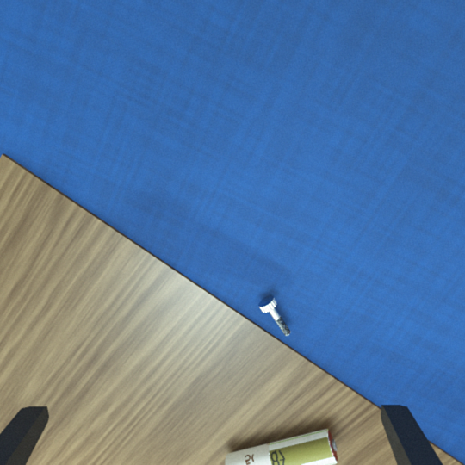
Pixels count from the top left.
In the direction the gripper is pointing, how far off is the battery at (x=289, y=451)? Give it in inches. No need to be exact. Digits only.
2
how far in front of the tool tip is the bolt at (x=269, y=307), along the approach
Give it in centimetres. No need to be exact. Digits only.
6
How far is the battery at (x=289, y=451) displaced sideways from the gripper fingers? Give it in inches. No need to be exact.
1 to the right
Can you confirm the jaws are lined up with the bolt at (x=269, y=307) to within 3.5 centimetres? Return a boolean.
True
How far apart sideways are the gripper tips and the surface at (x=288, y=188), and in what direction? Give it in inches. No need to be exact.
1 to the right
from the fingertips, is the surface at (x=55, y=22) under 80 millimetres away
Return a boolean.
False
